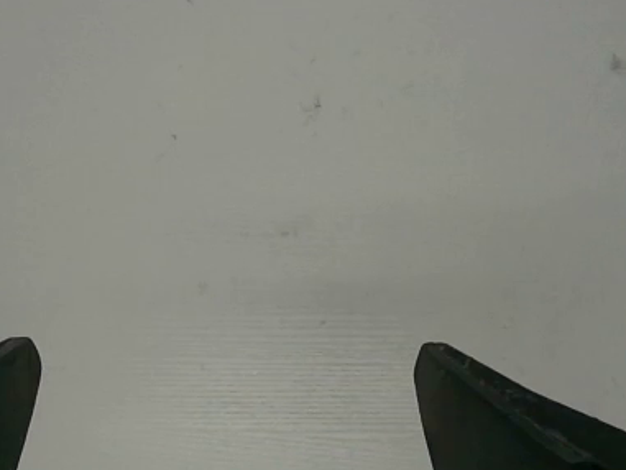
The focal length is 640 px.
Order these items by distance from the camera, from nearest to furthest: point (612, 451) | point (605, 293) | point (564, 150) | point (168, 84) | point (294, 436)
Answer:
point (612, 451) < point (294, 436) < point (605, 293) < point (564, 150) < point (168, 84)

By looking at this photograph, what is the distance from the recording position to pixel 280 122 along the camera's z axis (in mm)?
422

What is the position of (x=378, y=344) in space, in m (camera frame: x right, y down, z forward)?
(0.037, 0.063, 0.368)

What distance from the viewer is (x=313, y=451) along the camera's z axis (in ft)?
1.14

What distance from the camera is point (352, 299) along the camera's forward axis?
1.240ft

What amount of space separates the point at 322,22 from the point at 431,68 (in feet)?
0.26

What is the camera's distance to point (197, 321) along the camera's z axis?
0.38 metres

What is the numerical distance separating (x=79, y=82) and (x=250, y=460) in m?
0.28

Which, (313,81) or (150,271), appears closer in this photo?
(150,271)

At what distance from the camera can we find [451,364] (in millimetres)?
128

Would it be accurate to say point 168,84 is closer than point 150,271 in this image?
No

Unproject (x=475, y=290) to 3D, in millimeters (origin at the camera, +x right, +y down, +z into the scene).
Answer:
(93, 32, 378)

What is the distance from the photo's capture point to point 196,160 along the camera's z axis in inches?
16.32

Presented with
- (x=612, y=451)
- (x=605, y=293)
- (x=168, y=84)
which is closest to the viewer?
(x=612, y=451)

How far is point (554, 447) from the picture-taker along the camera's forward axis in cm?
8.6

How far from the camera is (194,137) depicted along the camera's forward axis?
42.1cm

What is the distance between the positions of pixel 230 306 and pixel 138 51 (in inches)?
7.75

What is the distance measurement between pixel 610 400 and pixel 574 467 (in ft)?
1.01

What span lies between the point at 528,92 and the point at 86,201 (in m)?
0.29

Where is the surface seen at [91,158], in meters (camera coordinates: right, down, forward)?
(-0.147, -0.051, 0.418)

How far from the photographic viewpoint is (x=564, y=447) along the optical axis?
0.09 metres

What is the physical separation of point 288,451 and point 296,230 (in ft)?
0.43

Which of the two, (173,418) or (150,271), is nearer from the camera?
(173,418)
